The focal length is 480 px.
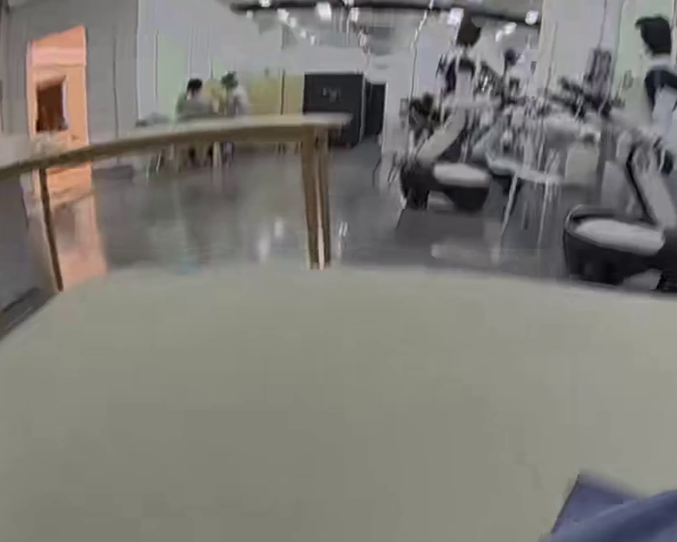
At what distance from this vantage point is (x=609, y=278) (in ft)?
7.43

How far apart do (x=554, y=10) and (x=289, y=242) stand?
4.37m

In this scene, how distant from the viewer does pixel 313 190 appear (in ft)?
5.80

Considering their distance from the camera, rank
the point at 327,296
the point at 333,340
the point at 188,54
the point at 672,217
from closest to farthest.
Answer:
the point at 333,340 → the point at 327,296 → the point at 672,217 → the point at 188,54

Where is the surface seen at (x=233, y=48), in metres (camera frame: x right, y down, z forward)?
(-1.741, -3.587, 7.214)

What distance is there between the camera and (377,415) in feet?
1.74

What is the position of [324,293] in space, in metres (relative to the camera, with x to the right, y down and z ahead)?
(-0.027, 0.041, 0.903)

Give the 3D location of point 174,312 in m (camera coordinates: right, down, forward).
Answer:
(-0.296, 0.062, 0.844)

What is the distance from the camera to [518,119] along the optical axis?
4.45m

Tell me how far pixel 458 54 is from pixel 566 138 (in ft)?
3.42

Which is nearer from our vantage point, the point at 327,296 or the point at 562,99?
the point at 327,296

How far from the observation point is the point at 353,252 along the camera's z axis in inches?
110.83

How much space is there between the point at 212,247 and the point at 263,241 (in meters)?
0.33

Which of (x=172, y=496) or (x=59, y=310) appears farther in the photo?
(x=59, y=310)

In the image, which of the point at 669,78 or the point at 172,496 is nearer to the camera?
the point at 172,496

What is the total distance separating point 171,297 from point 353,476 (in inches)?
23.93

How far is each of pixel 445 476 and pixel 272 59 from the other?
7.83 m

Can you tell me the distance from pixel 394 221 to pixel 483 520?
3.22m

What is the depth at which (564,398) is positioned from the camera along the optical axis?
0.55 metres

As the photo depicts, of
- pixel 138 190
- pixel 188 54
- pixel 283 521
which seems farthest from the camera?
pixel 188 54

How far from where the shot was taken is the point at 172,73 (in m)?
6.78

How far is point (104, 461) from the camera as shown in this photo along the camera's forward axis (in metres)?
0.47

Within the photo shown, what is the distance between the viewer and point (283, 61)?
7.31 meters
